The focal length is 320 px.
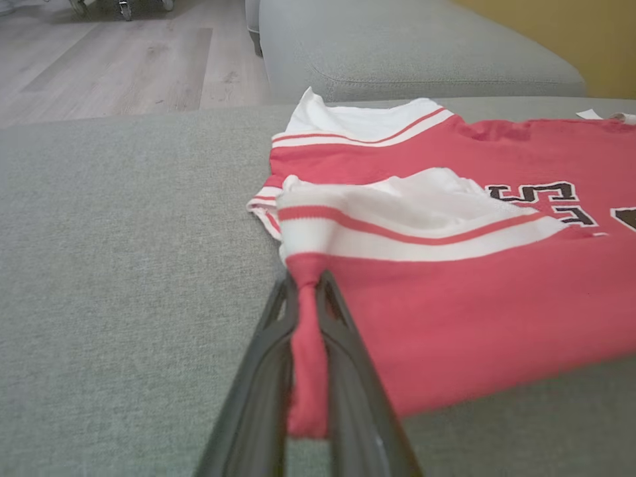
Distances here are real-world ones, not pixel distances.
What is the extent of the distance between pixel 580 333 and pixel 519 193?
11.9 centimetres

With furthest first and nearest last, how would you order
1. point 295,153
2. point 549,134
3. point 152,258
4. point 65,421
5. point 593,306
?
point 549,134
point 295,153
point 152,258
point 593,306
point 65,421

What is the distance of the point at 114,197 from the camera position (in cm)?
21.6

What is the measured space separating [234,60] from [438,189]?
1.633 metres

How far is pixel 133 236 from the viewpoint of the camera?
0.189 metres

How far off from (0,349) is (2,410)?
3.2 cm

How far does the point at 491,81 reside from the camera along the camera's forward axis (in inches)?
22.34

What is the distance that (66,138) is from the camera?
0.287m

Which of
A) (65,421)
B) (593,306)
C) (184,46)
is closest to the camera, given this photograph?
(65,421)

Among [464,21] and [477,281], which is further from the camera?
[464,21]

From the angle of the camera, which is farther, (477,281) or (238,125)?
(238,125)

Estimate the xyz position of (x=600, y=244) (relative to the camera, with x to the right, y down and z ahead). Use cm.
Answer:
(13.8, 0.3, 15.9)

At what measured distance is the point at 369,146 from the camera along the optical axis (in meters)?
0.261

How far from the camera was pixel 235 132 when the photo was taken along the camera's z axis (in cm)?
29.3

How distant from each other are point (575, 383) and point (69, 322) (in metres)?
0.241

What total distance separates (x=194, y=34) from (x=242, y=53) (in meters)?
0.445

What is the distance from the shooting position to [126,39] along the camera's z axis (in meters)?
1.710

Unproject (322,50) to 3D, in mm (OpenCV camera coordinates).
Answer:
(8, -341, 595)

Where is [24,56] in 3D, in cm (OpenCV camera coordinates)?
(-144.6, -90.1, 149.4)

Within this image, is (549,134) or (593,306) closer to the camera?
(593,306)

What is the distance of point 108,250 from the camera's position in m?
0.181

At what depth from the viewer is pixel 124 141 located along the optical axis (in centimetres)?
27.9

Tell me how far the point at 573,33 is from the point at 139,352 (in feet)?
3.163
